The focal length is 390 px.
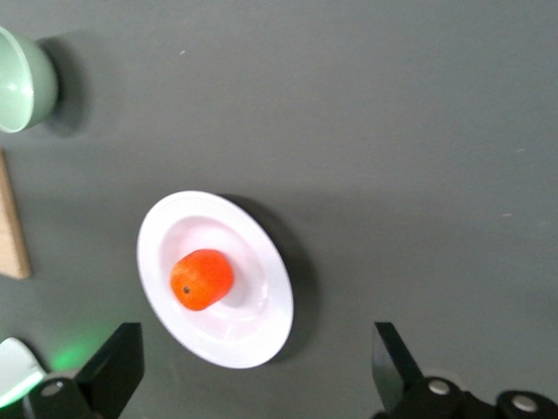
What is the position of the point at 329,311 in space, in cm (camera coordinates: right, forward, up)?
(5.3, 41.7, -10.7)

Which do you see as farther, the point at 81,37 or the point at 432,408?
the point at 81,37

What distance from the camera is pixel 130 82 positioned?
464mm

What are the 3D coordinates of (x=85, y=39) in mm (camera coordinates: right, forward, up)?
(-243, 480, 213)

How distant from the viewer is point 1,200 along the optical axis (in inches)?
25.96

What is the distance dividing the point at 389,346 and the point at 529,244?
243mm

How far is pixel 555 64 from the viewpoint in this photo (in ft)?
0.890

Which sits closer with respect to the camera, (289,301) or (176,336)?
(289,301)

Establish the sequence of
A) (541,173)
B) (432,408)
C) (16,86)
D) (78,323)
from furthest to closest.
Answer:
(78,323) → (16,86) → (541,173) → (432,408)

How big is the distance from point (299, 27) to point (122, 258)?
0.403 metres

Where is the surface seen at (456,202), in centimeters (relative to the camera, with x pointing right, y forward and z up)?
(14.9, 32.8, 0.6)

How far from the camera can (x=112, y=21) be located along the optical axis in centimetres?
45.1

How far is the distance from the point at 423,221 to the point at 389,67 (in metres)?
0.135

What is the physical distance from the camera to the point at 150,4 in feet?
1.376

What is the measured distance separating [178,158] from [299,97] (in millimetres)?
173

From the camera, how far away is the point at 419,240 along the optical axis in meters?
0.351

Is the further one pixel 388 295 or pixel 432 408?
pixel 388 295

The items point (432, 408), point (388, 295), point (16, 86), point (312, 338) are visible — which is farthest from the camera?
point (16, 86)

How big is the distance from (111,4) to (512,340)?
0.539 m

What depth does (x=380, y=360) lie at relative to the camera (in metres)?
0.137

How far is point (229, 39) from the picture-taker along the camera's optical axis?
38.6 cm

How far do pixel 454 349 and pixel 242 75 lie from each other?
332 mm

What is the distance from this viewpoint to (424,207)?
1.119 ft
